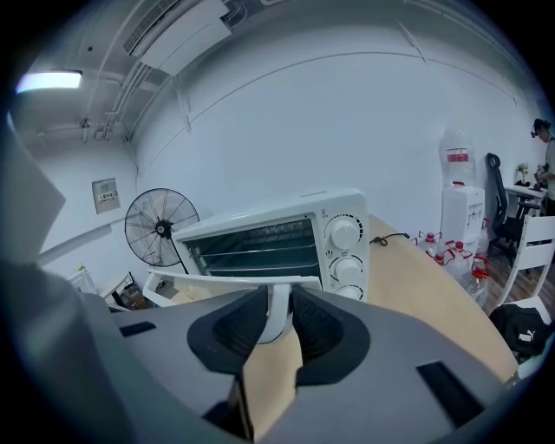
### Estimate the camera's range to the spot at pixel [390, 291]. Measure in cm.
Looks like 25.3 cm.

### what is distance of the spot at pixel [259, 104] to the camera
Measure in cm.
The spot at pixel [259, 104] sits about 89.9 cm away.

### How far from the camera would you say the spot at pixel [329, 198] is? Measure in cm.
Close to 16.7 cm.

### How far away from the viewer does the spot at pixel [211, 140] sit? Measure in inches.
Approximately 43.7 in.

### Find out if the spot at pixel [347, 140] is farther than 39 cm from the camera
yes

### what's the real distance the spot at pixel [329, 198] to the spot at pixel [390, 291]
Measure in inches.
Looks like 12.5 in.

